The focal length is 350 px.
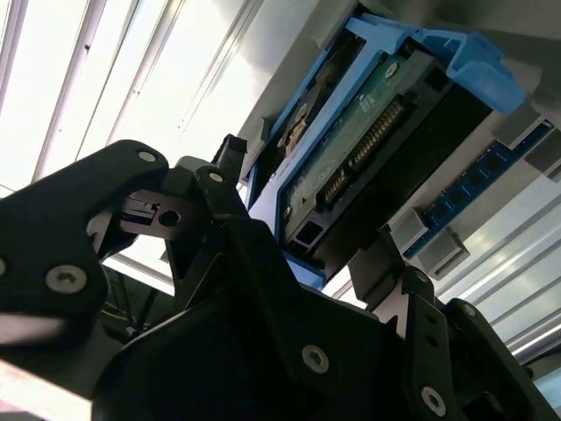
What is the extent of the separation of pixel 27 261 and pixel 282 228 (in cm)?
7.5

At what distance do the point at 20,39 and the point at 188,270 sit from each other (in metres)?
0.228

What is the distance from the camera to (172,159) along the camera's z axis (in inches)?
10.57

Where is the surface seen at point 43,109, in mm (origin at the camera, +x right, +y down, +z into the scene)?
(-170, -72, 248)

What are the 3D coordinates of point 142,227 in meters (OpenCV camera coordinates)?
(-0.038, 0.005, 0.096)

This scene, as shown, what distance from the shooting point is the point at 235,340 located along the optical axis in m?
0.069

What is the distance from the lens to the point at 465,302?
118 mm

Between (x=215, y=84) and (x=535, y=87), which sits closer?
(x=535, y=87)

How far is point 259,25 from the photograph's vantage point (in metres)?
0.217

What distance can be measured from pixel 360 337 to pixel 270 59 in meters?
0.194

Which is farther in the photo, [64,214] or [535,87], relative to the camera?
[535,87]

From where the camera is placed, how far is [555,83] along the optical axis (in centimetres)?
10.2

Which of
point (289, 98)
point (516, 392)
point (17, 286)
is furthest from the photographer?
point (289, 98)

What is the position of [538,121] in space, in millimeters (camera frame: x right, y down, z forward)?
(163, -55, 216)

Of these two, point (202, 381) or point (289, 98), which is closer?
point (202, 381)

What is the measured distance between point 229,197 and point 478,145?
219mm

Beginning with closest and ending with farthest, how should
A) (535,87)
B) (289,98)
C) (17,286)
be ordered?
(17,286)
(535,87)
(289,98)

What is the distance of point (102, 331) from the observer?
0.206 ft

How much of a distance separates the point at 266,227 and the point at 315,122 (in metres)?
0.063

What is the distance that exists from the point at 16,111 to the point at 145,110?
96mm

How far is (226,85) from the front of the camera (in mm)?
237

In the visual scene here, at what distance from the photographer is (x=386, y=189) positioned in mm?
101

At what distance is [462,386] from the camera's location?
96 mm
